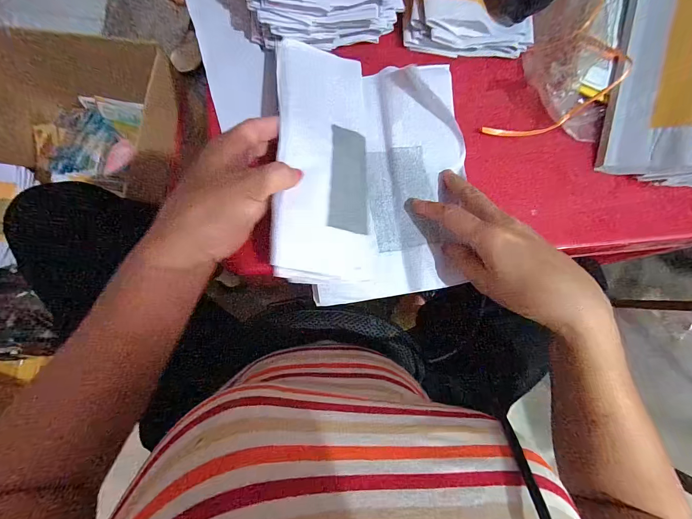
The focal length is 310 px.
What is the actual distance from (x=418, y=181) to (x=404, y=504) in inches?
10.56

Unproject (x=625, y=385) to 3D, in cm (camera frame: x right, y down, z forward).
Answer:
(21.5, 9.6, 24.0)

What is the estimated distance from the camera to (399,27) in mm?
345

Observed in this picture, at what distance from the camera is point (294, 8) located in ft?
0.960

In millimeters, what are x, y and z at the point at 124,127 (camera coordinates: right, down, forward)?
(-557, -334, 794)

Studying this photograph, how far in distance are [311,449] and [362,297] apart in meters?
0.154

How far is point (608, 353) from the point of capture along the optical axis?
0.227 meters

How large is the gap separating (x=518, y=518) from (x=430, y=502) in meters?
0.048

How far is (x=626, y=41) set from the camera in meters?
0.339

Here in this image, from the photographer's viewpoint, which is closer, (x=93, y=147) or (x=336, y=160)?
(x=336, y=160)

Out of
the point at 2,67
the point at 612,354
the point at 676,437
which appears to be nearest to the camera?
the point at 612,354

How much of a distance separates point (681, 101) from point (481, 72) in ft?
0.619

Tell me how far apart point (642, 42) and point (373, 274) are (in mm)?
379

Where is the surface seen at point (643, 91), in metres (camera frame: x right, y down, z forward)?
(0.306, -0.173, 0.322)

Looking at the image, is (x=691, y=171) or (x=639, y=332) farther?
(x=639, y=332)

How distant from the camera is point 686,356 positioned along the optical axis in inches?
32.75

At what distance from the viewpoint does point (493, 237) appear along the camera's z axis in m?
0.249

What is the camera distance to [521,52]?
1.143 ft

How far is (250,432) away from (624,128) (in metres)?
0.439

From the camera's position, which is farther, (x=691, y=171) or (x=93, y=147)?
(x=93, y=147)

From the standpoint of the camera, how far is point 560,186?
37.8 centimetres

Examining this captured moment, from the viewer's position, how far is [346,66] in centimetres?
33.5

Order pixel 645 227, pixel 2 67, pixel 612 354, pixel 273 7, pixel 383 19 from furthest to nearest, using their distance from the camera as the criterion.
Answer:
pixel 2 67 > pixel 645 227 > pixel 383 19 > pixel 273 7 > pixel 612 354
